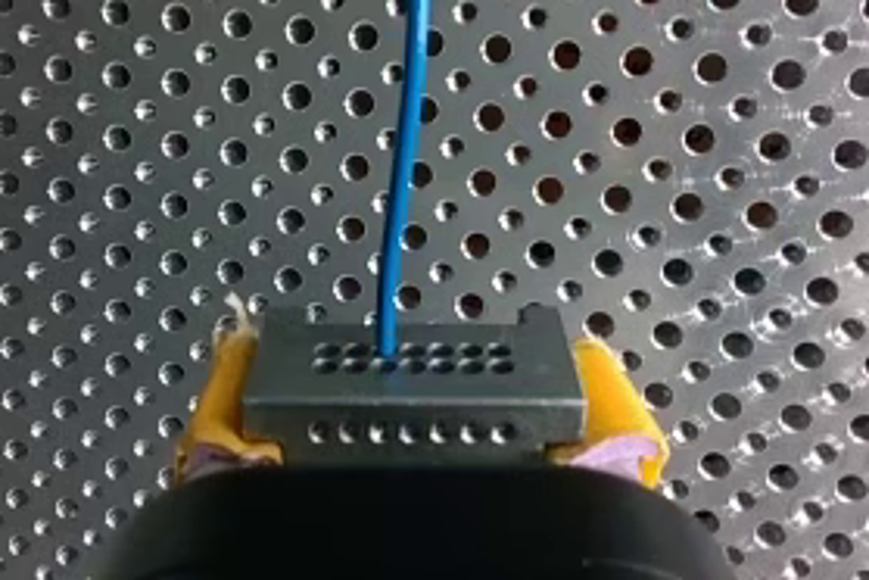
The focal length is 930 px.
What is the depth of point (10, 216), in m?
0.32
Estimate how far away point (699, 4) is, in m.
0.26
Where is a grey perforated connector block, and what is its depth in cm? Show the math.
Pixel: (471, 400)
Edges: (247, 388), (577, 384)
Span in pixels = √((577 − 247)² + (388 − 384)²) = 330 px
True span ≈ 3.8 cm
Depth = focal length × true span / span in pixels = 930 × 3.8 / 330 = 10.7 cm
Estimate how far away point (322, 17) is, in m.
0.28
